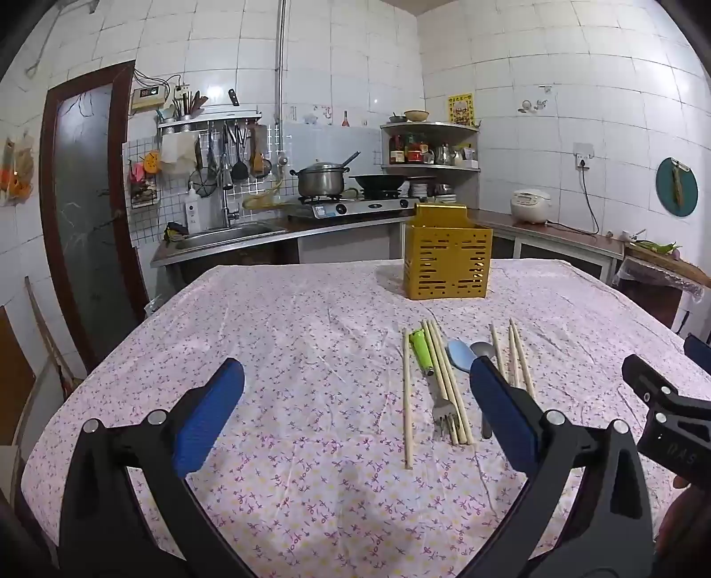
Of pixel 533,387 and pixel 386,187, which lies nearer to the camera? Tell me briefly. Between pixel 533,387 and pixel 386,187, the one closer to the camera is pixel 533,387.
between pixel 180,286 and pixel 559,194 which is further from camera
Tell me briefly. For pixel 180,286 versus pixel 559,194, the deeper object is pixel 559,194.
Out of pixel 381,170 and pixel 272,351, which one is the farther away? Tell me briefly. Of pixel 381,170 and pixel 272,351, the more remote from the camera is pixel 381,170.
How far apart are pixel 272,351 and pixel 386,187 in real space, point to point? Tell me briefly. distance from pixel 272,351 to pixel 386,187 is roughly 4.6 ft
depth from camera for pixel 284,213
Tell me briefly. The camera is separated from pixel 284,213 by 5.1 ft.
